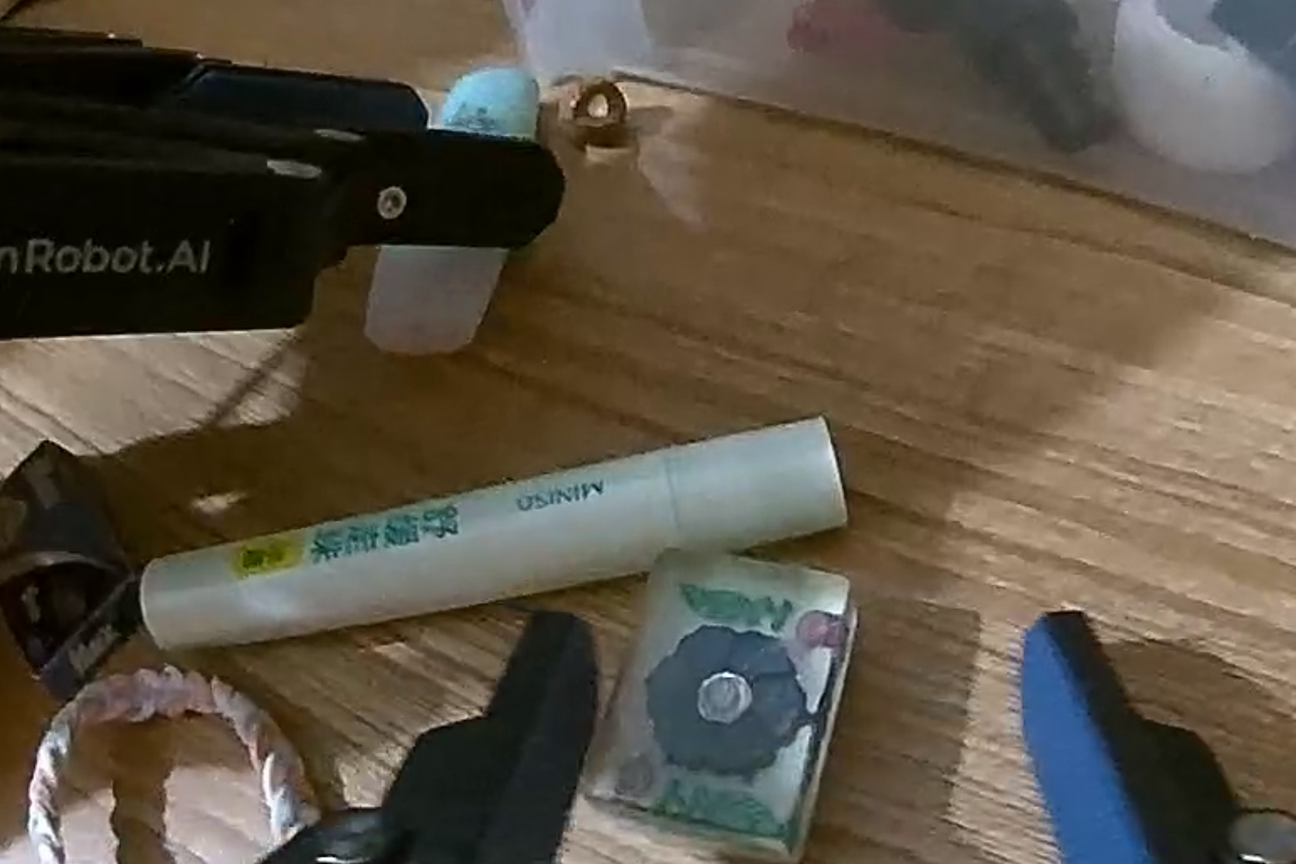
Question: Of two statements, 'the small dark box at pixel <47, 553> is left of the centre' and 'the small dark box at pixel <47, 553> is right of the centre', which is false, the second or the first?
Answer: The second

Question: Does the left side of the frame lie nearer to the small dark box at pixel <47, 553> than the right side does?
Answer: Yes

